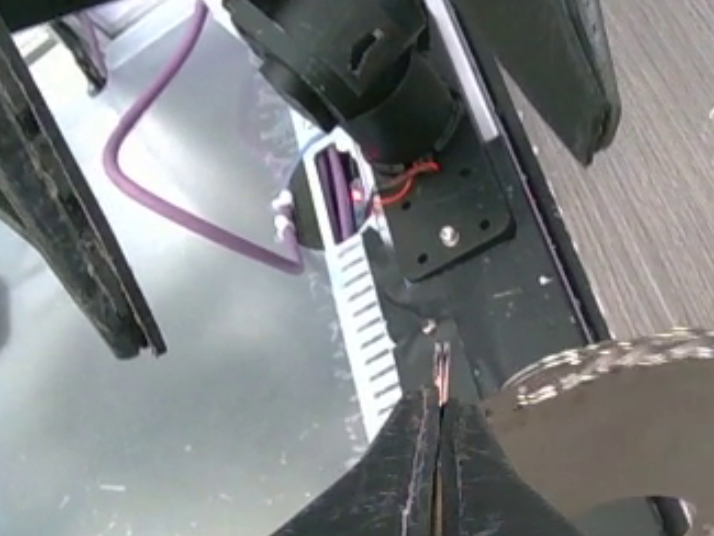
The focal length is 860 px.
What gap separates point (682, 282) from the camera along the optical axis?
400 mm

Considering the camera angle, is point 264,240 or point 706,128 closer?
point 706,128

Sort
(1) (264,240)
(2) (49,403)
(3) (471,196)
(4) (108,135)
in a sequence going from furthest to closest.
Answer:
(4) (108,135), (2) (49,403), (1) (264,240), (3) (471,196)

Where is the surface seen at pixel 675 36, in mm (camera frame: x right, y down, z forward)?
(175, -128, 463)

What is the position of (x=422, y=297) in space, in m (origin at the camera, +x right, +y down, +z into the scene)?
(0.037, 0.017, 0.477)

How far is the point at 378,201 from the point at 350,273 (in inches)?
1.89

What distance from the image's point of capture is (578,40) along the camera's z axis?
15.4cm

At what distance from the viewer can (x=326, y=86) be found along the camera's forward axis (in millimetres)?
419

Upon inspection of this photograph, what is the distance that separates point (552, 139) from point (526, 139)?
0.017 meters

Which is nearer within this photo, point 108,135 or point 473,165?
point 473,165

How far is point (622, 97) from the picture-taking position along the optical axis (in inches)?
18.30

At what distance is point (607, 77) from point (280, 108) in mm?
479

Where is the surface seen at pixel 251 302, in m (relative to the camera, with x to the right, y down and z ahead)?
(-0.065, 0.022, 0.552)

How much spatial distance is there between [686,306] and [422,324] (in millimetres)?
141

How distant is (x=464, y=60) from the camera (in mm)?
532

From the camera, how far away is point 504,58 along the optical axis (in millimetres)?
178

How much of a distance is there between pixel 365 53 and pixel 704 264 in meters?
0.191

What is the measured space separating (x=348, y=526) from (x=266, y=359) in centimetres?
44.0

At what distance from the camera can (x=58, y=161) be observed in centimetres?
13.2

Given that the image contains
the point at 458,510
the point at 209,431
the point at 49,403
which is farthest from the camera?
the point at 49,403

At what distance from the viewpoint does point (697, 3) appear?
0.464 metres

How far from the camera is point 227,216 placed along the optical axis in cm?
59.9

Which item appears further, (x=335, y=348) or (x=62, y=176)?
(x=335, y=348)
